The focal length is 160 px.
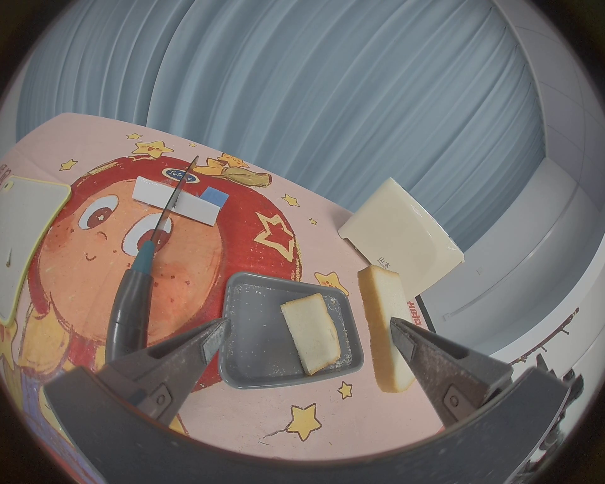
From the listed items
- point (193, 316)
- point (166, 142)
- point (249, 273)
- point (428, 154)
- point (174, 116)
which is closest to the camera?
point (193, 316)

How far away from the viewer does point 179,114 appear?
1.862ft

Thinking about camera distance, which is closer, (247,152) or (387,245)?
(387,245)

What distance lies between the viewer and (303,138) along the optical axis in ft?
2.466

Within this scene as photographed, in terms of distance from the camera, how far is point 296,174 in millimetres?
908

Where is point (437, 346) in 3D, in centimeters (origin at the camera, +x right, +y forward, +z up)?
(5.6, 4.9, -4.3)

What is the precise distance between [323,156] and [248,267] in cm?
84.6

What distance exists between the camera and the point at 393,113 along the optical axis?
673 mm

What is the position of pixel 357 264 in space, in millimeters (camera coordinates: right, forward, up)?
(109, 320, -44)

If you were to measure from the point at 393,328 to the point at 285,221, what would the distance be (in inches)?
9.50

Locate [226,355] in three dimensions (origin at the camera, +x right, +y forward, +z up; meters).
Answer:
(-0.062, 0.110, -0.091)

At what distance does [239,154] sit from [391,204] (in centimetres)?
82.6

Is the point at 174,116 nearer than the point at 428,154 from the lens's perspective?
Yes

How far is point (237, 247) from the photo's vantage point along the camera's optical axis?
198 mm

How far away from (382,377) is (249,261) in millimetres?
174

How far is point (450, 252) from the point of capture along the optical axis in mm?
244

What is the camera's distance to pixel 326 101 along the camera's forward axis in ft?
2.051

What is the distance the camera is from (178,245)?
0.154m

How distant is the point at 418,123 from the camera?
27.48 inches

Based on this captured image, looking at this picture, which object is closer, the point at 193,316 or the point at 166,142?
the point at 193,316

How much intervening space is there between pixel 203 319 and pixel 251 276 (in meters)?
0.064

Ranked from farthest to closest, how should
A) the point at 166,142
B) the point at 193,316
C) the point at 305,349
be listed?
the point at 166,142, the point at 305,349, the point at 193,316

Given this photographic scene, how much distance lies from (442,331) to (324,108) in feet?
8.526
